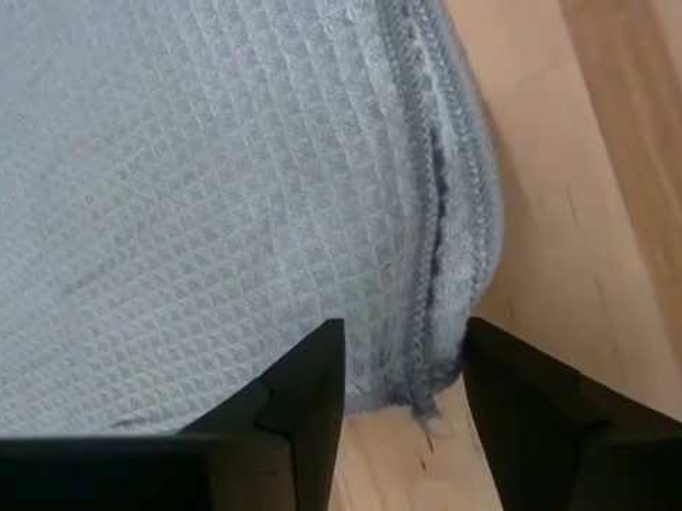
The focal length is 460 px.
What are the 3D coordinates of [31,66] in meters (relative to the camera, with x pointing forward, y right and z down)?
(0.184, -0.120, -0.074)

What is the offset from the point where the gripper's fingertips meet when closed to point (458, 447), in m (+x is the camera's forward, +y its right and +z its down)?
(0.011, 0.016, 0.031)

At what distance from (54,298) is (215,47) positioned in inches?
5.04

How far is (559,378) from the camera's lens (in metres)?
0.072

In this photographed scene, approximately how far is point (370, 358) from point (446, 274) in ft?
0.104

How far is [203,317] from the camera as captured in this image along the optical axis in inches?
6.03

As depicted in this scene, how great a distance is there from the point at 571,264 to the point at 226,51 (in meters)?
0.111

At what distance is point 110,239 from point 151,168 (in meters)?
0.035

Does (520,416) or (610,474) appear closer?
(610,474)

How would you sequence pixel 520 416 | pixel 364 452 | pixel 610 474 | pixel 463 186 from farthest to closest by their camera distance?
pixel 364 452, pixel 463 186, pixel 520 416, pixel 610 474

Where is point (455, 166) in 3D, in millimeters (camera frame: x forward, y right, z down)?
(103, 26, -20)

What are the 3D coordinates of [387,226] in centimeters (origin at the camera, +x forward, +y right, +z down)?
(11.4, 1.2, -0.7)

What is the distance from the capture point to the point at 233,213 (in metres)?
0.141

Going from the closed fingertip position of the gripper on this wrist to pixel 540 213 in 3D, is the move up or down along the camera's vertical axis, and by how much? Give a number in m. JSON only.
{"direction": "up", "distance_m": 0.029}

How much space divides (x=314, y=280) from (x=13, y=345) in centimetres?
17.6

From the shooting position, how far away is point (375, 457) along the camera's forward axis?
0.134 m

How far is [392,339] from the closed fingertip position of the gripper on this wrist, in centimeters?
0.5

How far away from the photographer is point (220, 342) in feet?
0.496

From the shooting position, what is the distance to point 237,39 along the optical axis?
0.134m

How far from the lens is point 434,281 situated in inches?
4.13

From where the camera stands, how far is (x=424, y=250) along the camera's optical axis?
106 millimetres

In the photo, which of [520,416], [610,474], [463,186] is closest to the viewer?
[610,474]

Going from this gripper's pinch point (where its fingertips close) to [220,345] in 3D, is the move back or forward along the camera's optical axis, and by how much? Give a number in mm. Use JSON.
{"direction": "forward", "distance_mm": 43}

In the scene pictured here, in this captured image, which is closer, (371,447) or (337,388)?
(337,388)

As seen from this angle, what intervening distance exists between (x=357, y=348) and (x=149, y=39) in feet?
0.389

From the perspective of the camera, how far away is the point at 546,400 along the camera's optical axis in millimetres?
65
